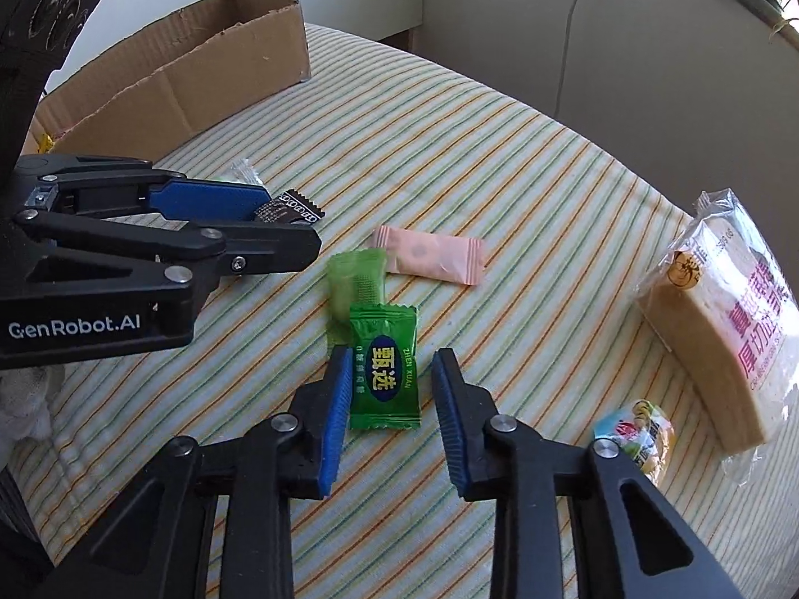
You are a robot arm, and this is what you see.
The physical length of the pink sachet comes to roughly 1.6 inches.
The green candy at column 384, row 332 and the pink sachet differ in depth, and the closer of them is the green candy.
